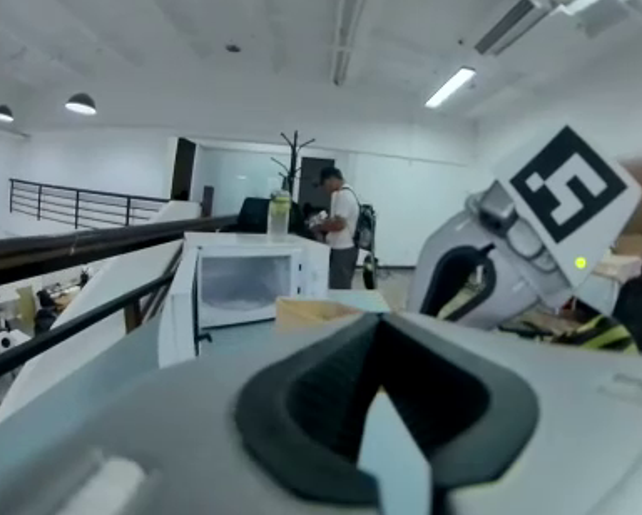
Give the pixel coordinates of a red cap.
Not in frame.
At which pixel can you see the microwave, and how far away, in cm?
x=239, y=278, 95 centimeters
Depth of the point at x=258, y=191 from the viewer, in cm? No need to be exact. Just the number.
579
